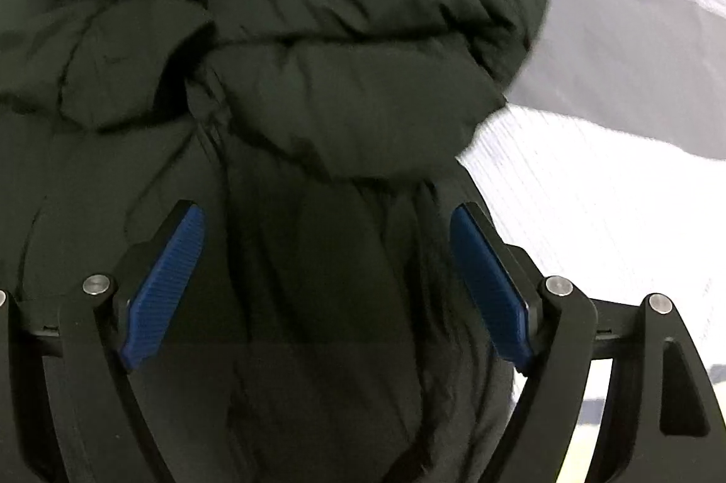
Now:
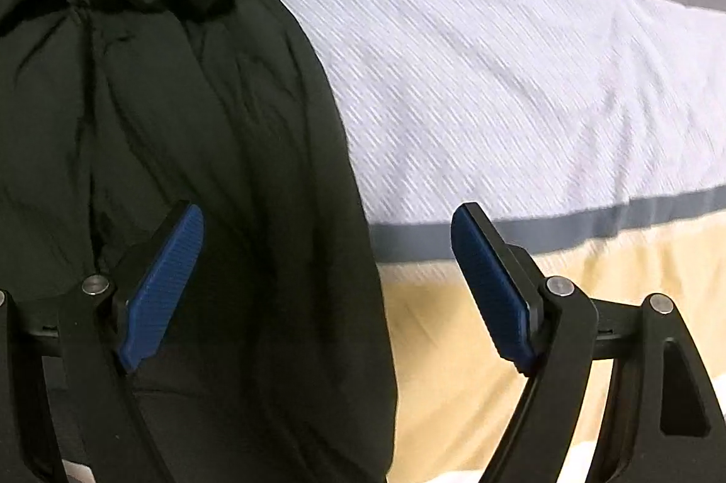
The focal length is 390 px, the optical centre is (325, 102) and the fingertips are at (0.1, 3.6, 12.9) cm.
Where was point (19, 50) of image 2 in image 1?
[129, 175]
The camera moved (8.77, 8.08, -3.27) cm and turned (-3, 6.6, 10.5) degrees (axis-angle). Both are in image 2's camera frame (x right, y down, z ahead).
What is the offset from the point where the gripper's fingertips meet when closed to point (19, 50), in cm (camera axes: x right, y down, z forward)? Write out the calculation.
Match in image 1: (129, 175)
Lens distortion: too large to triangulate
Estimated depth ≈ 18.8 cm
Right of the camera ≈ -19.3 cm
Down from the camera ≈ -3.3 cm
Offset = (right, down, depth) − fingertips = (-19.3, -3.3, 18.8) − (0.1, 3.6, 12.9) = (-19.4, -6.9, 5.9) cm
Between the fingers? no
